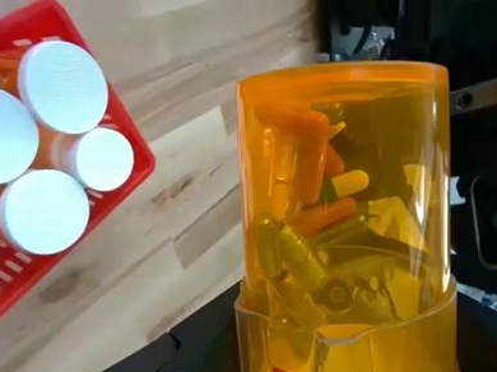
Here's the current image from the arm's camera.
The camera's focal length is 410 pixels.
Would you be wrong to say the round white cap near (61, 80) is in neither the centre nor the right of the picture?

No

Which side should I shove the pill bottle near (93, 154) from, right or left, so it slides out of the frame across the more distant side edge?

Left

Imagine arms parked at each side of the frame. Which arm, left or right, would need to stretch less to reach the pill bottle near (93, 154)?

Left

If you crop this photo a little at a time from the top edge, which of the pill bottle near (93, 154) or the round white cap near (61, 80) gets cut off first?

The round white cap

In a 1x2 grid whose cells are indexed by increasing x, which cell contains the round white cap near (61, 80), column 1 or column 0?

Column 0

